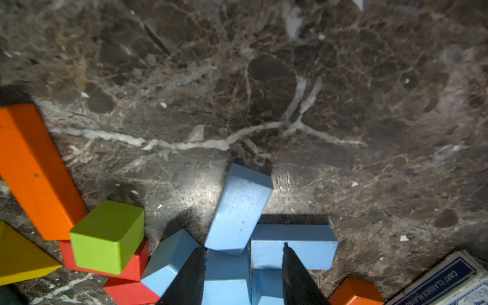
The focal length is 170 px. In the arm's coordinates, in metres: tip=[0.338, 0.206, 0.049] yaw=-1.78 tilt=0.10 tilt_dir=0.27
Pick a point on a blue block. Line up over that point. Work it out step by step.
Blue block: at (248, 191)
Where the gripper would land: (244, 224)
Error right in the picture: about 0.003 m
Error up in the picture: about 0.025 m
Picture right, in the arm's axes = (cos(yaw), sin(yaw)) = (cos(-1.78), sin(-1.78)) = (-0.208, -0.978)
Picture up, in the arm's axes = (-sin(yaw), cos(yaw)) = (0.978, -0.208)
Move = error right * picture right + error up * picture up = 0.003 * (-0.208, -0.978) + 0.025 * (0.978, -0.208) = (0.024, -0.008) m
Target = tip + move = (0.338, 0.206) + (0.024, -0.008) = (0.362, 0.198) m
Distance to move = sqrt(0.024^2 + (-0.008)^2) = 0.025 m
Lined up already (within 0.02 m)? 0.025 >= 0.02, so no
